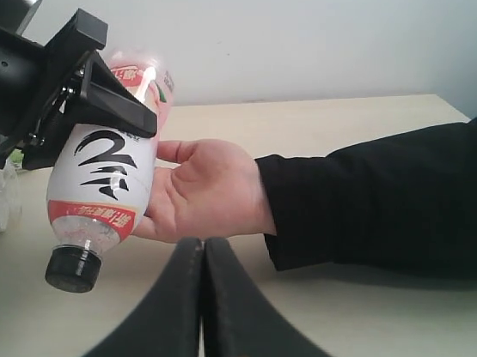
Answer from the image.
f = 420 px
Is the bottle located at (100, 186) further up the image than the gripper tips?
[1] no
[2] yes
[2] yes

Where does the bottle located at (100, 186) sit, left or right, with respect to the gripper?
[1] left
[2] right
[1] left

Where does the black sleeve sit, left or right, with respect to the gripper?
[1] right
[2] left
[1] right

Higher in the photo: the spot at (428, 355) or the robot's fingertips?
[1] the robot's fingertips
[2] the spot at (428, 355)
[1] the robot's fingertips

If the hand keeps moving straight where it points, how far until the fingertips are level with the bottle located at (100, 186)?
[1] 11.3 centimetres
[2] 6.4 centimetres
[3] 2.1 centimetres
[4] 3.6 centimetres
[1] 11.3 centimetres

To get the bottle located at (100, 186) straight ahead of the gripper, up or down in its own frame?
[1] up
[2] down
[2] down

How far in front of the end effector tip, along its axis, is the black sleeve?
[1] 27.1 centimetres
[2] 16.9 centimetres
[2] 16.9 centimetres

